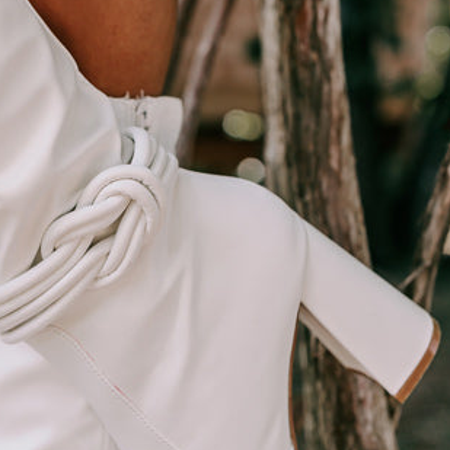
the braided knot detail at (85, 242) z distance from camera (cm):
81
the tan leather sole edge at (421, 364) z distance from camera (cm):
91
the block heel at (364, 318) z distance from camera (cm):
91
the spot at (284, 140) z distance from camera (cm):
114
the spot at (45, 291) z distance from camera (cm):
82
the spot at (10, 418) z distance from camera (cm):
92
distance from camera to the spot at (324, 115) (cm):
111
